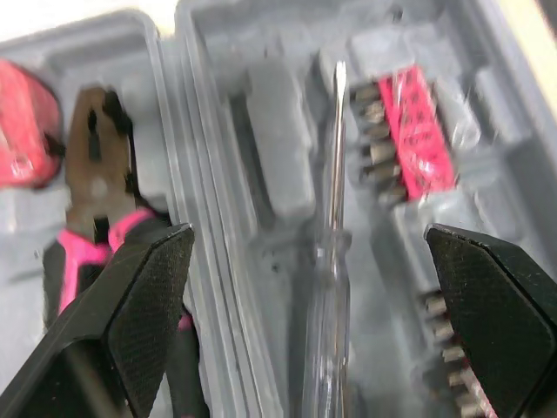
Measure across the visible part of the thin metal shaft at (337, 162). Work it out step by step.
Actual size ≈ 6.4 cm
Opposite edges: (334, 230), (342, 62)
Size in pixels = √((342 - 334)² + (230 - 62)²) = 168 px
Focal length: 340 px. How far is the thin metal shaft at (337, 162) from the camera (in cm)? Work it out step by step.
Distance from the camera = focal length × actual size / size in pixels = 340 × 6.4 / 168 = 13.0 cm
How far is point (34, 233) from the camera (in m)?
0.130
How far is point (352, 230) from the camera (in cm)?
12.4
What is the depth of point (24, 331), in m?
0.121
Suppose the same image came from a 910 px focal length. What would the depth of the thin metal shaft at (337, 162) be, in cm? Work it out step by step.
Distance from the camera = focal length × actual size / size in pixels = 910 × 6.4 / 168 = 34.7 cm
